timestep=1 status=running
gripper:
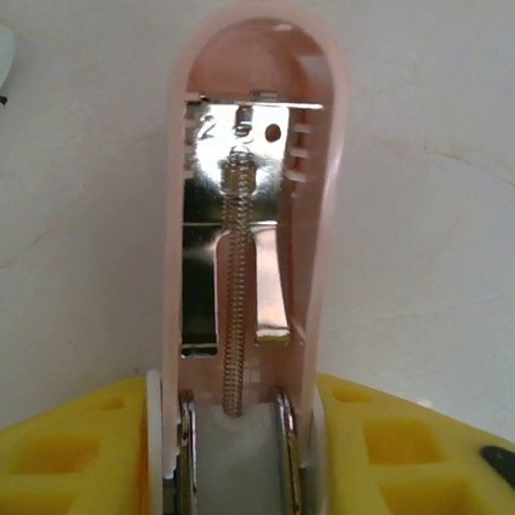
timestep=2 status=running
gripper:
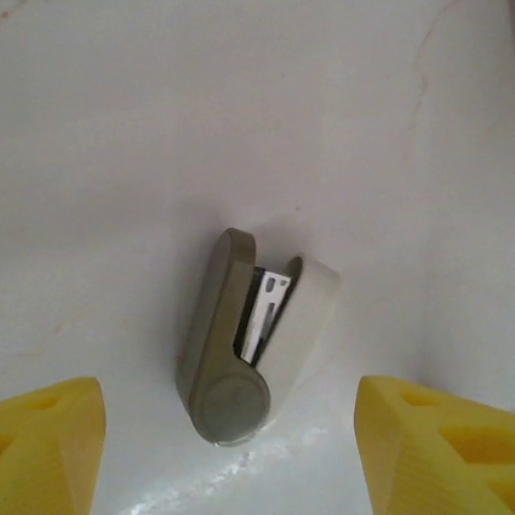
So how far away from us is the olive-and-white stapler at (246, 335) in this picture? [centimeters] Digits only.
15.2
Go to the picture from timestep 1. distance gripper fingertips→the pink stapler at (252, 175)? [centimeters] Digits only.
4.7
